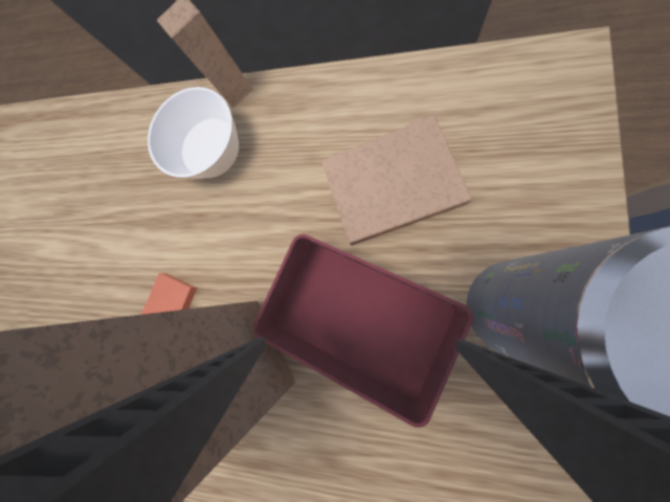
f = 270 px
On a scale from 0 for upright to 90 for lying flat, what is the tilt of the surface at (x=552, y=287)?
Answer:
0°.
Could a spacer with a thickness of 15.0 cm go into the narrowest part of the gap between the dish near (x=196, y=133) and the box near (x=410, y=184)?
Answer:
No.
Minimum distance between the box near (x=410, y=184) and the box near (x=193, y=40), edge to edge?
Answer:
10.6 cm.
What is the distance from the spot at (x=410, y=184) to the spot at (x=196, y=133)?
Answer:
20.2 cm.
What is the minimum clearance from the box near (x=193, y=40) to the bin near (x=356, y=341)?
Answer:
15.2 cm.
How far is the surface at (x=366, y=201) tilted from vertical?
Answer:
90°.
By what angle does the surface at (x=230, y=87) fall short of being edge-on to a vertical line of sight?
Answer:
0°.
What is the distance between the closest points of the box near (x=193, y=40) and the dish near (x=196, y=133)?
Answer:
0.4 cm.
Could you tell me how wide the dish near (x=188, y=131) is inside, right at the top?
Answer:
7.4 cm.
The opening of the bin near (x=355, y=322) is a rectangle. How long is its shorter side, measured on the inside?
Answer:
7.2 cm.
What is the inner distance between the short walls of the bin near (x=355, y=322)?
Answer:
11.8 cm.
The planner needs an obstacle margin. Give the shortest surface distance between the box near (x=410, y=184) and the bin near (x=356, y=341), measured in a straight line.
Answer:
0.8 cm.
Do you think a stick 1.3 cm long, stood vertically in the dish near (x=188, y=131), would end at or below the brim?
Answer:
Yes.
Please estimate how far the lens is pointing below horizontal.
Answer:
77°.
